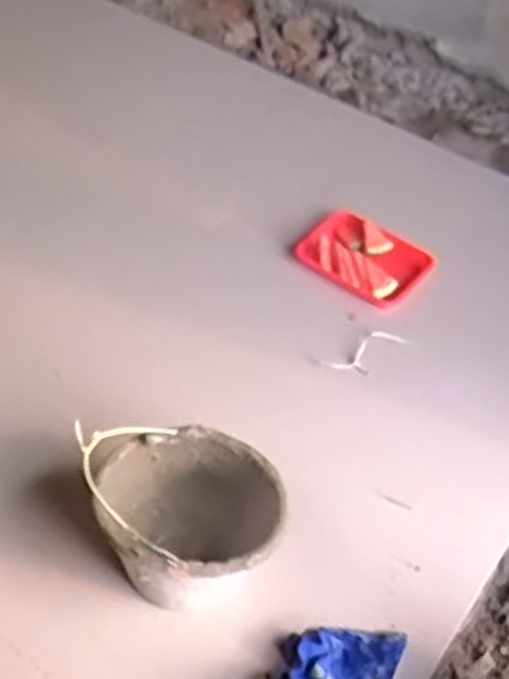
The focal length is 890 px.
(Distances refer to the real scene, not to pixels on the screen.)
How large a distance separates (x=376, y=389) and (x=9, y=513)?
721mm

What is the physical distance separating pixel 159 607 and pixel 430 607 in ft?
1.420

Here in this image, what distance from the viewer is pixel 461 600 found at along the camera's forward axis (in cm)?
145.8

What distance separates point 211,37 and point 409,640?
1.800 metres

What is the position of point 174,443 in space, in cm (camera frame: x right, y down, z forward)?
(-12.4, 16.1, 137.3)

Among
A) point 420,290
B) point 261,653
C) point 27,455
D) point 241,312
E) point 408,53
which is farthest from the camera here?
point 408,53

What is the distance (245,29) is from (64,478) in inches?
63.97

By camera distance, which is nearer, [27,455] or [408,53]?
[27,455]

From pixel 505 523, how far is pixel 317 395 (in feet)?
1.365

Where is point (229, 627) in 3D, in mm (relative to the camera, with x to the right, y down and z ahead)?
(-39, 443, 1363)

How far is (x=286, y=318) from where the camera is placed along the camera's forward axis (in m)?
1.760

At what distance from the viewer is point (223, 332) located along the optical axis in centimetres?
174.3

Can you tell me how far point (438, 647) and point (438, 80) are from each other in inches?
62.78

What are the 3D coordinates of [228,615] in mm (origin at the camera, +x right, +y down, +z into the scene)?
(-41, 428, 1371)

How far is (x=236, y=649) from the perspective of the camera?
1344 millimetres

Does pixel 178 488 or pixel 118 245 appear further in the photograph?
pixel 118 245

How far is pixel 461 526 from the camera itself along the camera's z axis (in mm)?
1541

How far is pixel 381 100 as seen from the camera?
246.8cm

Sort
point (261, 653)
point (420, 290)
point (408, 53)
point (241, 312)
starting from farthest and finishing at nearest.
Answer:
1. point (408, 53)
2. point (420, 290)
3. point (241, 312)
4. point (261, 653)

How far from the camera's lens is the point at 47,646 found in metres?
1.288

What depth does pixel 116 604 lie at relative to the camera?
136.2 cm

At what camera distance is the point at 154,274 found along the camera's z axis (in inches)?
68.79

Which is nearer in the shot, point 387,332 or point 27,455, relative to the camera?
point 27,455
